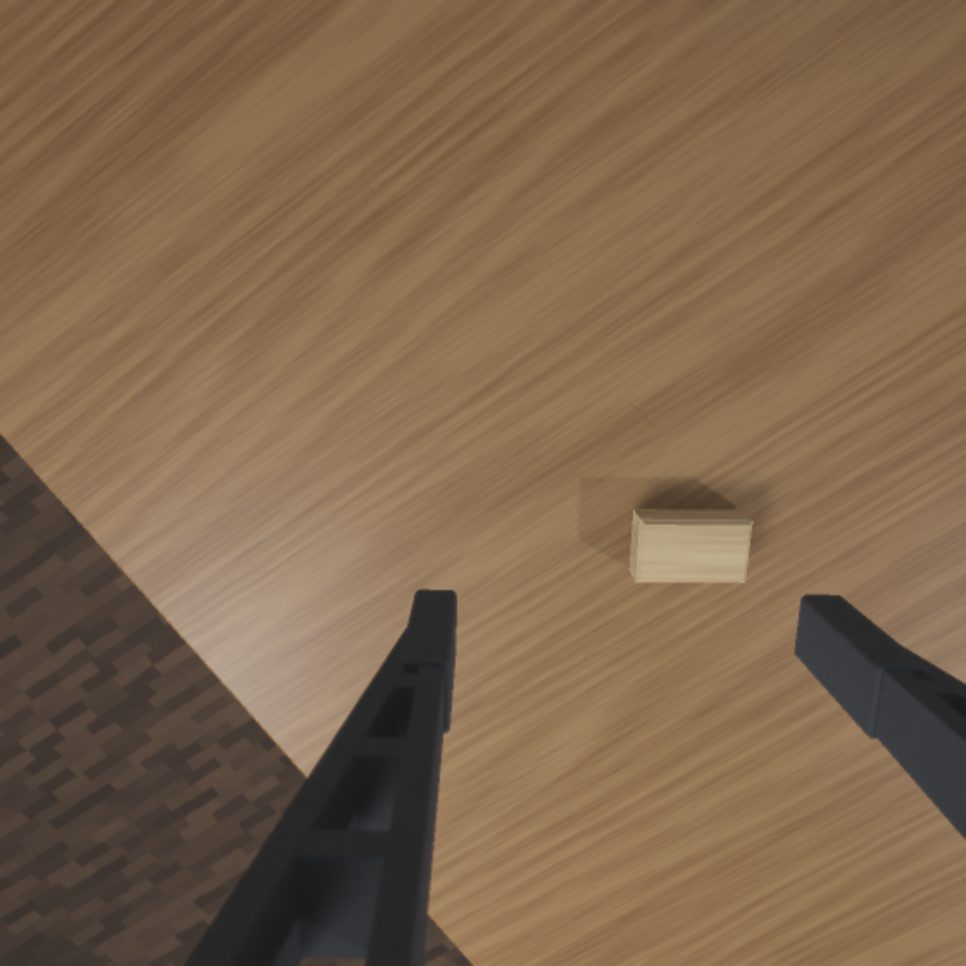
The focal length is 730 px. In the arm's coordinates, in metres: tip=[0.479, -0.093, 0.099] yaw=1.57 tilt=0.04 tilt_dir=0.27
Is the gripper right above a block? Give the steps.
Block: at (690, 545)
Going straight down, the gripper lands at: (554, 455)
Offset right in the picture ~ 0.043 m
Offset up in the picture ~ -0.026 m
Picture right, in the arm's axes = (cos(yaw), sin(yaw)) = (cos(1.57), sin(1.57)) = (0.001, 1.000)
Picture up, in the arm's axes = (-sin(yaw), cos(yaw)) = (-1.000, 0.001)
Move = offset right * picture right + offset up * picture up = 0.043 * (0.001, 1.000) + (-0.026) * (-1.000, 0.001) = (0.026, 0.043) m
New position = tip + move = (0.479, -0.093) + (0.026, 0.043) = (0.505, -0.050) m
Length of the move = sqrt(0.026**2 + 0.043**2) = 0.050 m
Lined up (within 0.02 m)? 0.050 >= 0.02, so no
